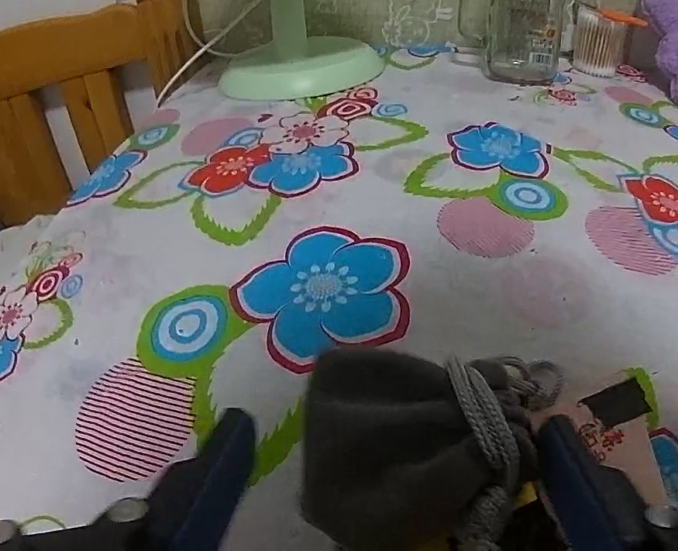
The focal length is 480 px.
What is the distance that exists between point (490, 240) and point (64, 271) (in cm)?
24.6

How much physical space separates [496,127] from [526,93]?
0.101m

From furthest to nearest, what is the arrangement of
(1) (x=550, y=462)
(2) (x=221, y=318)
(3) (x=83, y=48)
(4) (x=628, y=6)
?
(3) (x=83, y=48)
(4) (x=628, y=6)
(2) (x=221, y=318)
(1) (x=550, y=462)

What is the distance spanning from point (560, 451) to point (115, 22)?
649mm

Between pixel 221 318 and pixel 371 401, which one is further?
pixel 221 318

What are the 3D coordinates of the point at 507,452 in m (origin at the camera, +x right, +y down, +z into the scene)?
(0.035, 0.038, 0.091)

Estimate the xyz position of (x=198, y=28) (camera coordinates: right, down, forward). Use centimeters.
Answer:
(-18.6, -31.4, 53.5)

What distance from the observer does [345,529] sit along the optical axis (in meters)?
0.093

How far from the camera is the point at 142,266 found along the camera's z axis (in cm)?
25.1

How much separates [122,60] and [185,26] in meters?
0.102

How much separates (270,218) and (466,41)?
15.97 inches

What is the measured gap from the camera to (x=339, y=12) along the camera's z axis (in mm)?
524

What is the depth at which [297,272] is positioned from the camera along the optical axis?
234mm

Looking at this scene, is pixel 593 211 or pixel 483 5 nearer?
pixel 593 211

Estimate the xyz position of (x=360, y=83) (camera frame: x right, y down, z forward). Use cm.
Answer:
(1.8, -18.5, 43.4)

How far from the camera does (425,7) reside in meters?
0.508

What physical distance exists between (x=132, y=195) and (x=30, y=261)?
86 millimetres

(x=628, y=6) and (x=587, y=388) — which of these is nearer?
(x=587, y=388)

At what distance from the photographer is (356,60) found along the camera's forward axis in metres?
0.440

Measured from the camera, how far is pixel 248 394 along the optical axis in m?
0.182

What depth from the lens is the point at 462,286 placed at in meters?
0.216

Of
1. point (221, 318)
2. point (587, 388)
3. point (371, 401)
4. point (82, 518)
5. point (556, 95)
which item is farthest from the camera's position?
point (556, 95)

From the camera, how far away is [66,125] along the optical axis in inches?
24.95
